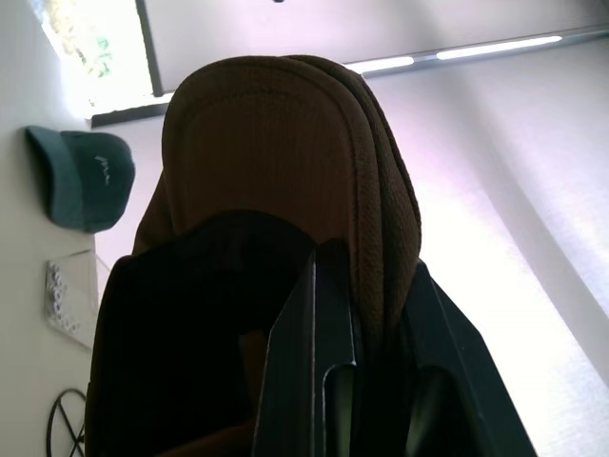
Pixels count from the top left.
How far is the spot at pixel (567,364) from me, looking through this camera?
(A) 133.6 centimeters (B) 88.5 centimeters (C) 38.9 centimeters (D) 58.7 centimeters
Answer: (B)
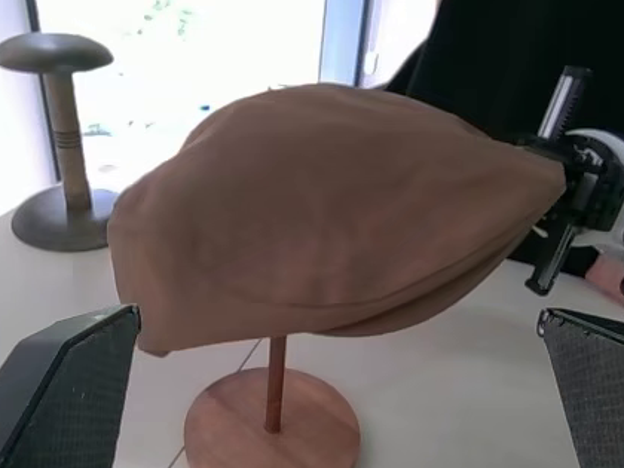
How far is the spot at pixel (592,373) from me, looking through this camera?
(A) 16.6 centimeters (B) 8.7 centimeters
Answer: (B)
